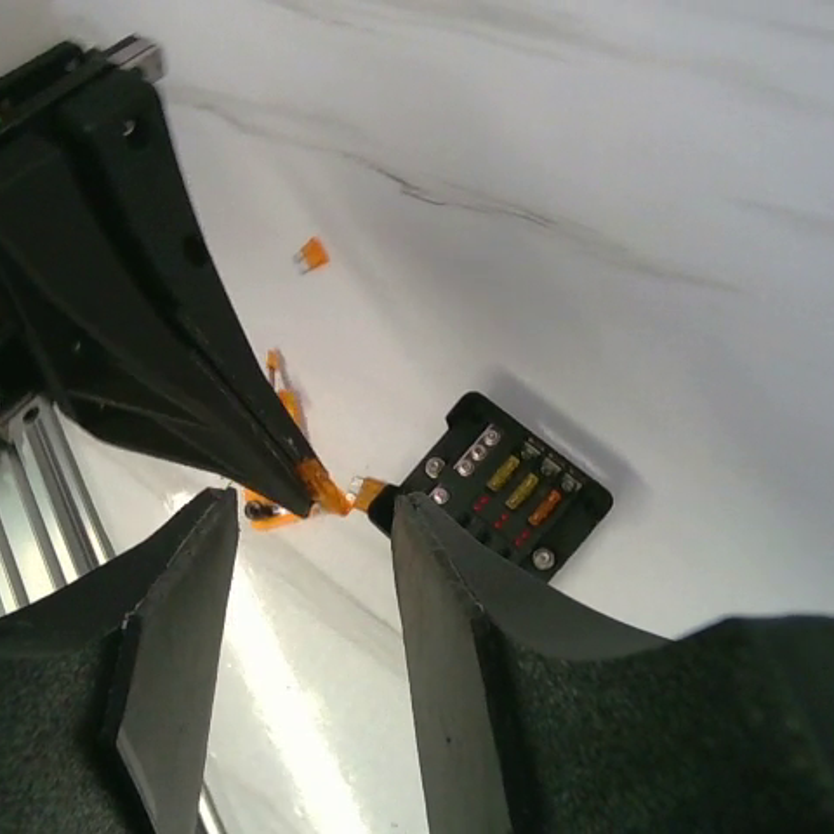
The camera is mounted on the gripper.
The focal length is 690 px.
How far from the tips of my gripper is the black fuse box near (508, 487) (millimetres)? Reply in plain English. The black fuse box is 206 mm away.
